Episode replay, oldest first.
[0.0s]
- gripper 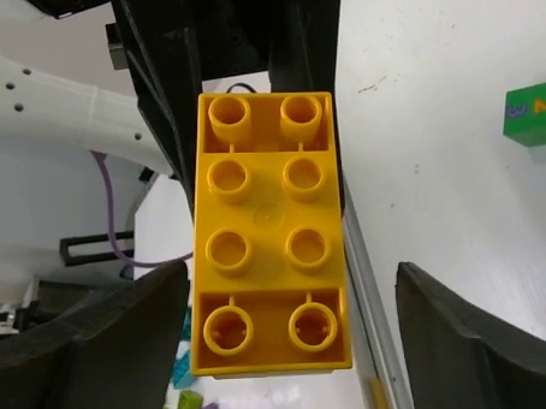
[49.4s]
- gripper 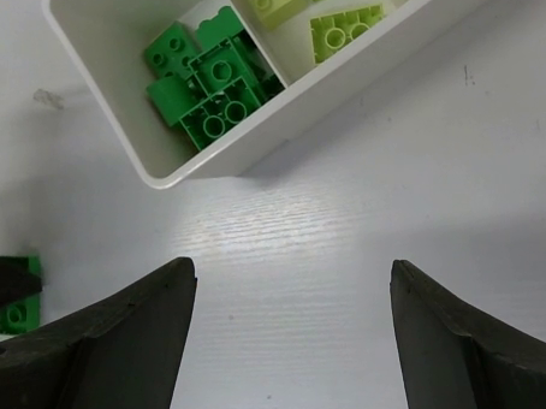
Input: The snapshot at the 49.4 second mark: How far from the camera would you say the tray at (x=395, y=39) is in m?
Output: 0.246 m, roughly.
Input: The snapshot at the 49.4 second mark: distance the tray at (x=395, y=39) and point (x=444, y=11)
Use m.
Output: Roughly 0.036 m in a straight line.
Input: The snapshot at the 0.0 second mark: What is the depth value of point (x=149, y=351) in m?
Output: Maybe 0.113 m.
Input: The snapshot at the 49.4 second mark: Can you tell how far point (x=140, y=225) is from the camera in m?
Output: 0.367 m.
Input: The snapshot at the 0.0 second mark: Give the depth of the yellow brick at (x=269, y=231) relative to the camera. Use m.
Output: Approximately 0.097 m.
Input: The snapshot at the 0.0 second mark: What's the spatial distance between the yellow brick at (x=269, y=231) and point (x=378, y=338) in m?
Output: 0.348 m or so.
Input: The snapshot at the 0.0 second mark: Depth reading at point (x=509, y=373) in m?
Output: I'd estimate 0.061 m.
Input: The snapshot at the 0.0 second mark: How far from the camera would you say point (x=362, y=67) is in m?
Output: I'd estimate 0.510 m.
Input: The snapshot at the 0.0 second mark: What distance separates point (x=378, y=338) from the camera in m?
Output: That's 0.412 m.
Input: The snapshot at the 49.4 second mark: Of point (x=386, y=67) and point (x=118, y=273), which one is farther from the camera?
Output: Probably point (x=118, y=273).
